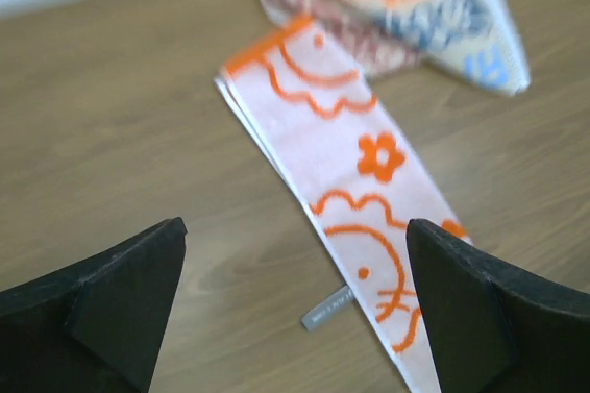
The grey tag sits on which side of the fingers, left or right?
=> right
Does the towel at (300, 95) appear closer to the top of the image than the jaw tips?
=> yes
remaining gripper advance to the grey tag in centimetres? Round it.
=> 6 centimeters
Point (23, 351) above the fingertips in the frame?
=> no
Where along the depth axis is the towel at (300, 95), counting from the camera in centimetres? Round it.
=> 40 centimeters
